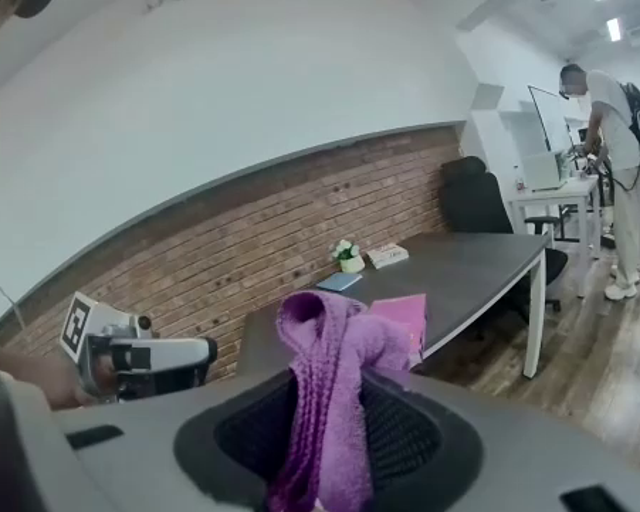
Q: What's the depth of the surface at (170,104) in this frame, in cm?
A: 78.5 cm
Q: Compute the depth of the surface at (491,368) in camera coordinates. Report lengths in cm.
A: 90.6 cm
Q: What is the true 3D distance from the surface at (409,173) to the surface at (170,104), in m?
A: 1.420 m
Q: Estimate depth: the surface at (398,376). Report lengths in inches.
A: 3.4 in
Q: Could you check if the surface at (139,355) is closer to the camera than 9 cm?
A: nope
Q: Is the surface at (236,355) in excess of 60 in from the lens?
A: nope
